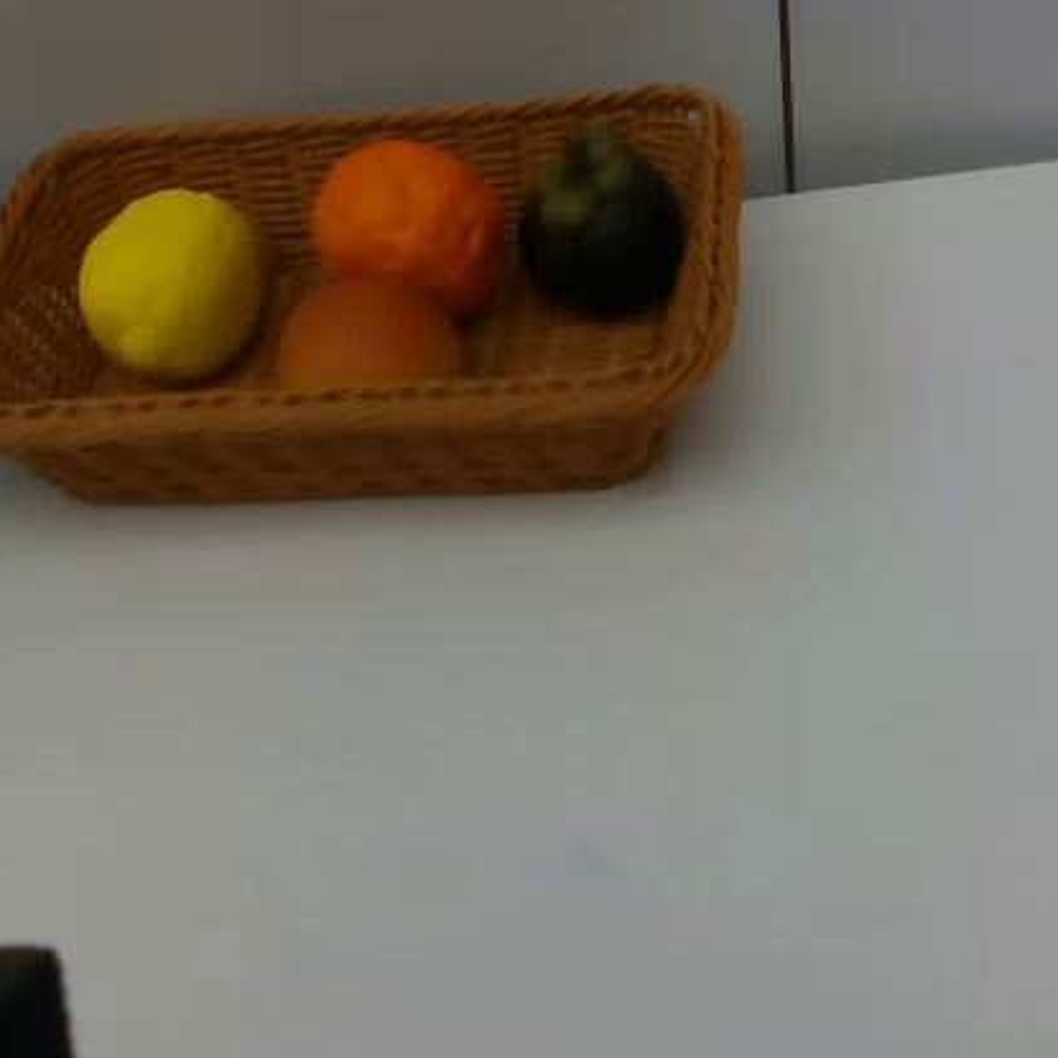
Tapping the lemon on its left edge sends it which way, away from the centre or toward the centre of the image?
toward the centre
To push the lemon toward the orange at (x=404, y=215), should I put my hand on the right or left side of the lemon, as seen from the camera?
left
